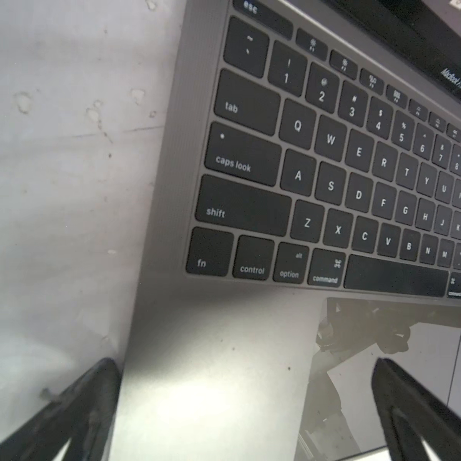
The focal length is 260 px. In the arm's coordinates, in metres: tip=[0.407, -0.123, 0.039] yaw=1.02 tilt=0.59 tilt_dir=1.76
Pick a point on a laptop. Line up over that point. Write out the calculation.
Laptop: at (363, 123)
Where the gripper would land: (234, 353)
Error right in the picture ≈ 0.067 m
Error up in the picture ≈ 0.095 m
Picture right, in the arm's axes = (cos(yaw), sin(yaw)) = (cos(1.02), sin(1.02)) = (0.523, 0.852)
Picture up, in the arm's axes = (-sin(yaw), cos(yaw)) = (-0.852, 0.523)
Move = error right × picture right + error up × picture up = 0.067 × (0.523, 0.852) + 0.095 × (-0.852, 0.523) = (-0.046, 0.107) m
Goal = tip + move = (0.407, -0.123) + (-0.046, 0.107) = (0.361, -0.016) m
Distance to move = √((-0.046)² + 0.107²) = 0.116 m
Lined up already (within 0.02 m)? 0.116 ≥ 0.02, so no
